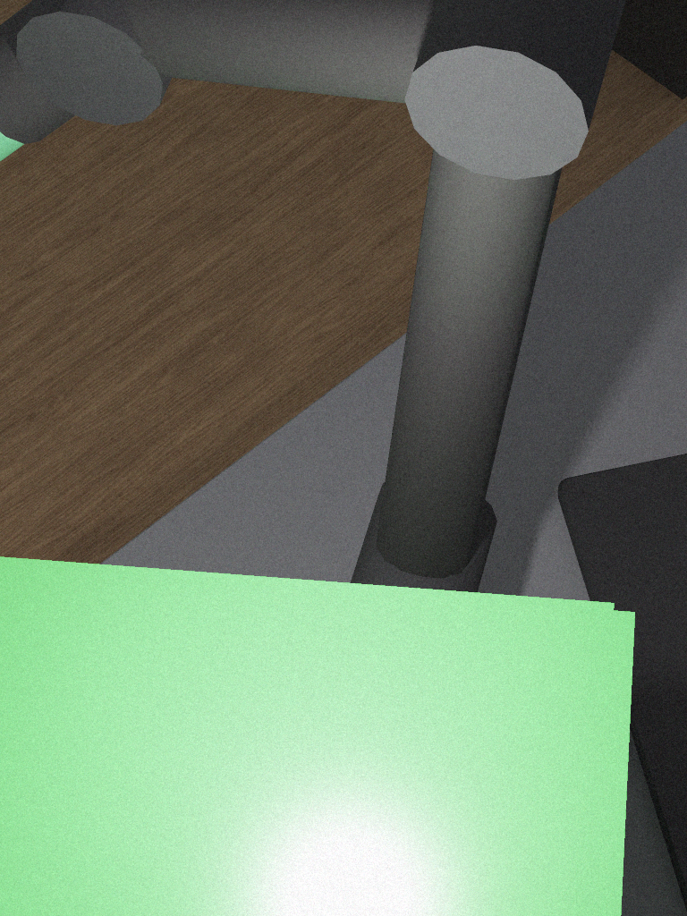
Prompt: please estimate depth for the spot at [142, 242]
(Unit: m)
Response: Around 2.49m.

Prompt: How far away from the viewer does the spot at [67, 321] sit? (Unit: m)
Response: It's 2.43m away.

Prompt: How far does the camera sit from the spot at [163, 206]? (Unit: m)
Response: 2.52m or so.

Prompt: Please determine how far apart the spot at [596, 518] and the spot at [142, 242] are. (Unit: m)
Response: They're about 1.37m apart.

